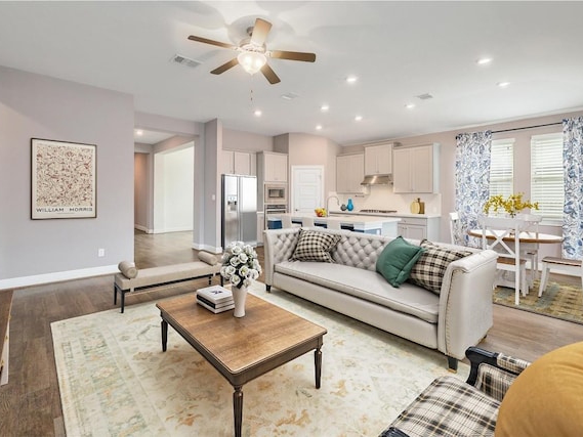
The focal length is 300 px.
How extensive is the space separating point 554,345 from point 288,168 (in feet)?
19.3

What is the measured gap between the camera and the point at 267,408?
5.78ft

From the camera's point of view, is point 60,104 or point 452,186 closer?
point 60,104

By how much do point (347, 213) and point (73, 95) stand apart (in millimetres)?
5506

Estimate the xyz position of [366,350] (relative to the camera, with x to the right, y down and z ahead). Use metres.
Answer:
(0.59, 1.06, 2.43)

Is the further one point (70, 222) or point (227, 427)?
point (70, 222)

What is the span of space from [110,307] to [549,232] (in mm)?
6896

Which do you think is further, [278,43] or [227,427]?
[278,43]

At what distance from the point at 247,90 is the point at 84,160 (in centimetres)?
259

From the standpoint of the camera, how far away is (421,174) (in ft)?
22.1

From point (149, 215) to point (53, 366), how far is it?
8.03m

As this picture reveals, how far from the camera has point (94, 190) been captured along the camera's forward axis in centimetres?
438

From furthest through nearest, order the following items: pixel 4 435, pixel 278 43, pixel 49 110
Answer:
1. pixel 49 110
2. pixel 278 43
3. pixel 4 435

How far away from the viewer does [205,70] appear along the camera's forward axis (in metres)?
3.77

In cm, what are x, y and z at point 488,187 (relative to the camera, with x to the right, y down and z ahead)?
(387, -61, 607)

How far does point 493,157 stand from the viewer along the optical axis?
19.9ft

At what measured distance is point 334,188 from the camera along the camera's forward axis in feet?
26.8

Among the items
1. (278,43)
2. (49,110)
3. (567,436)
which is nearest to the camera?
(567,436)

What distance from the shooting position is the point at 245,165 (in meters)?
7.17

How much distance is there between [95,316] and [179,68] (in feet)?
9.88

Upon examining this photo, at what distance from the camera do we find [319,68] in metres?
3.68

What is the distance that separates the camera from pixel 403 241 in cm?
298

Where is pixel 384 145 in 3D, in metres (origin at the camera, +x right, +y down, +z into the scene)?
(2.24, -1.75, 7.34)
